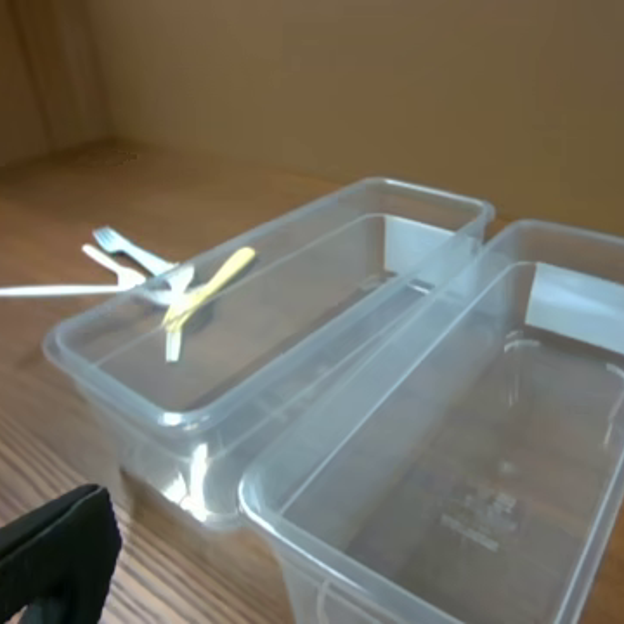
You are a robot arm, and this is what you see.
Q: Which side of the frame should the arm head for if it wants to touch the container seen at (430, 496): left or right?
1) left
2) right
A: 2
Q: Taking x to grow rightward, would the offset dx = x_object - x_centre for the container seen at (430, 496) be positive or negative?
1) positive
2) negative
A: 1
